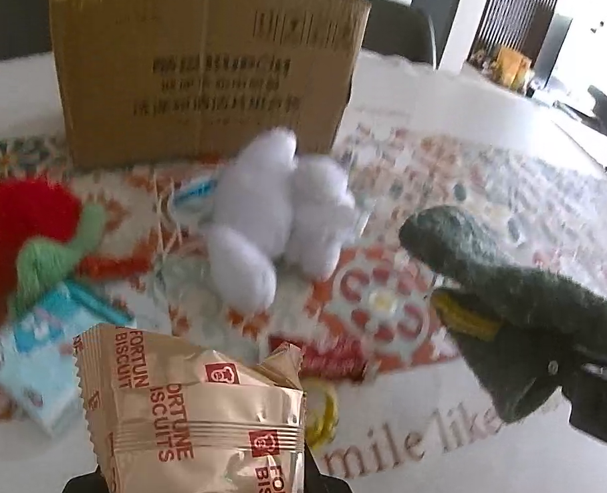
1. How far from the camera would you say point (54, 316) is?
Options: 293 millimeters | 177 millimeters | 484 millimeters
177 millimeters
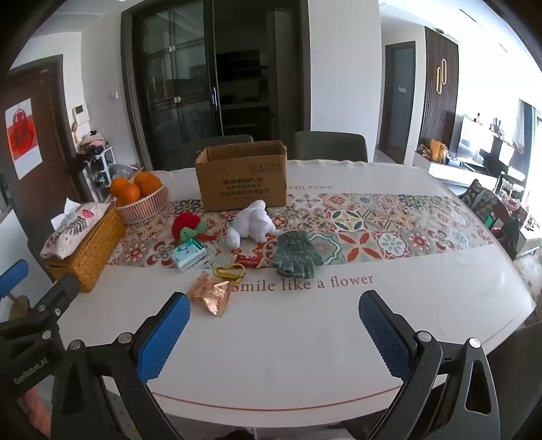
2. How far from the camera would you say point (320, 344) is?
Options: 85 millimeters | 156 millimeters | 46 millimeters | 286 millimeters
286 millimeters
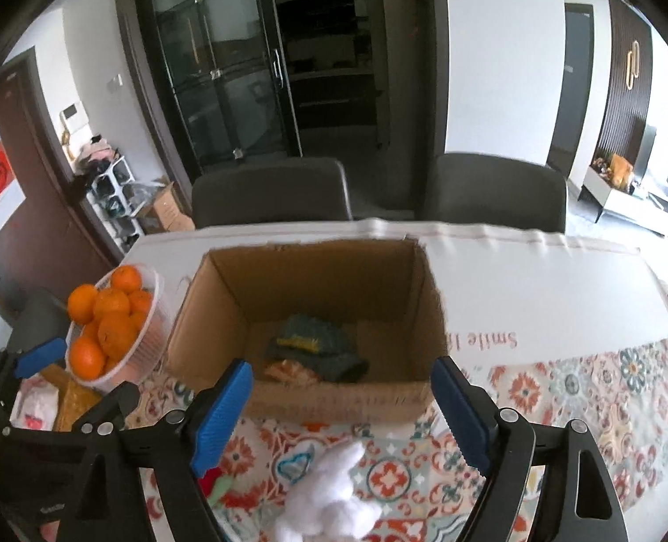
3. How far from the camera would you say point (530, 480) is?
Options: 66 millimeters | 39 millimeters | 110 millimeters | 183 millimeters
183 millimeters
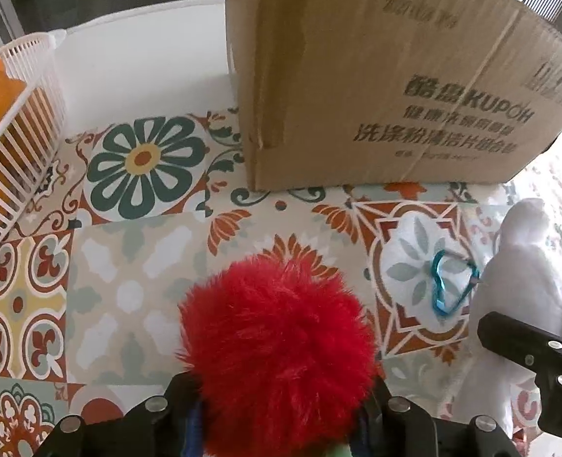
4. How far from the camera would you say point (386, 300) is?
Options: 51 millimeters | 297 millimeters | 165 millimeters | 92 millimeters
165 millimeters
